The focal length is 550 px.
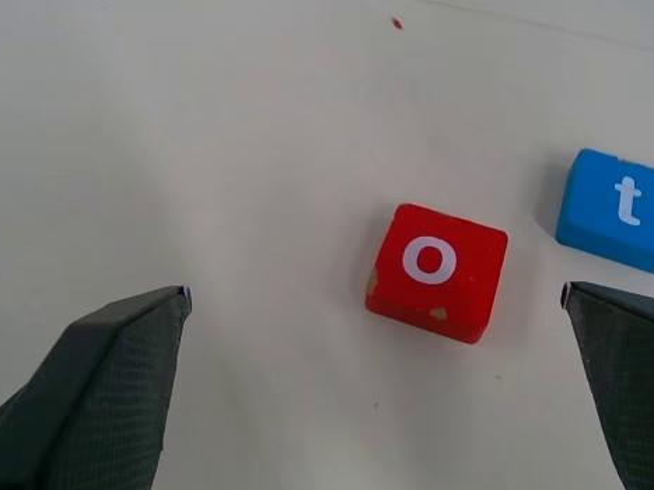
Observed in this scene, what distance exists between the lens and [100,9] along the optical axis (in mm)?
220

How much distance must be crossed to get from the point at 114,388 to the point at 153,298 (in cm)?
2.3

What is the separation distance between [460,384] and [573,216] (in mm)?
58

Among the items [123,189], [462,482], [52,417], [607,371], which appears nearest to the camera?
[52,417]

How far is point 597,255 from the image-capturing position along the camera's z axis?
0.151 meters

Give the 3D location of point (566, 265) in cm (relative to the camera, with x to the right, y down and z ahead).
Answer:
(6.7, 0.6, 15.0)

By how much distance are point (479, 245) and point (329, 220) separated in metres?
0.043

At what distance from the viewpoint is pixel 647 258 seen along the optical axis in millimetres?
145

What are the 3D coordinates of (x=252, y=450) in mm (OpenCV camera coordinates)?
(-17, 46, 124)

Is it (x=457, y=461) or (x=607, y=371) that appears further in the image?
(x=457, y=461)

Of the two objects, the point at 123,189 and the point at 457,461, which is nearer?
the point at 457,461

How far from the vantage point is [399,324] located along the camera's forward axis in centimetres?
14.1

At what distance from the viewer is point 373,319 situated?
0.142 meters

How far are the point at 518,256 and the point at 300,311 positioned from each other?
6.2cm

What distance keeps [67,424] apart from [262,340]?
80mm

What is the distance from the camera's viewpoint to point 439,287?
0.449 ft

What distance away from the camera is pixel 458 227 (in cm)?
14.6

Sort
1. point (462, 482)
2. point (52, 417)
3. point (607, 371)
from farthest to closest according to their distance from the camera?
point (462, 482), point (607, 371), point (52, 417)

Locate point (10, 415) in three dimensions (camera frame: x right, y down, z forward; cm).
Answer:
(-3.5, 1.9, 6.2)

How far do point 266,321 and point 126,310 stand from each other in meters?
0.061

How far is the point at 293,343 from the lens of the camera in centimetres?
13.9

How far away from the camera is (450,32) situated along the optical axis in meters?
0.210

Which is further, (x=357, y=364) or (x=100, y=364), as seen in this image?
(x=357, y=364)
